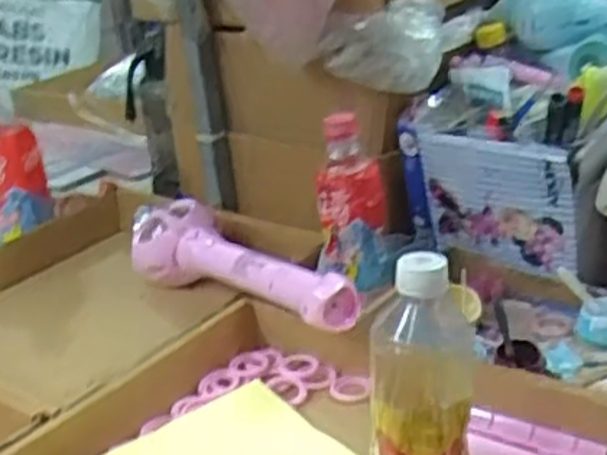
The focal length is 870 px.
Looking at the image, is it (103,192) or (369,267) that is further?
(103,192)

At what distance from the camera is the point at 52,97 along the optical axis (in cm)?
163.4

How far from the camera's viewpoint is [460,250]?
0.87 metres

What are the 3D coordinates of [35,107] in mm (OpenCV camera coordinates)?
(-516, -231, 1650)

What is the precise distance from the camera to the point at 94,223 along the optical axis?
104.4cm

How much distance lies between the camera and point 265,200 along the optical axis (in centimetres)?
99.8

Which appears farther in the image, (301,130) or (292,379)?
(301,130)

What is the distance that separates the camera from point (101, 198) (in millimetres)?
1065

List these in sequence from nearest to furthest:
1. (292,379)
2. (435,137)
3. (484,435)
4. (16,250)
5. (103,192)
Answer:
1. (484,435)
2. (292,379)
3. (435,137)
4. (16,250)
5. (103,192)

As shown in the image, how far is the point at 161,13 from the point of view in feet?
3.13

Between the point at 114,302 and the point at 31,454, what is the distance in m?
0.34

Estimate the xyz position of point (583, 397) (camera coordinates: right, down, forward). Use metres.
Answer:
(0.204, 0.125, 0.642)

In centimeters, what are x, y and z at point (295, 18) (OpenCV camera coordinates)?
(-0.8, -19.5, 82.1)

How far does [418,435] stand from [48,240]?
0.60 metres

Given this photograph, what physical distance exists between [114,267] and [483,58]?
0.48 m

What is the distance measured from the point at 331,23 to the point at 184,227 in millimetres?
256

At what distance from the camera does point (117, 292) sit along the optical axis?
98.4cm

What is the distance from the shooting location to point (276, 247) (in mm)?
968

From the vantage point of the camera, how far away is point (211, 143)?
0.98 m

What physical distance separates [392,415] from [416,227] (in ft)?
1.30

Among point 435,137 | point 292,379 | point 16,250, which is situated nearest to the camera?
point 292,379

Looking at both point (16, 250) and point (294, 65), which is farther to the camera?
point (16, 250)

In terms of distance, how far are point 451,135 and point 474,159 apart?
0.03 metres
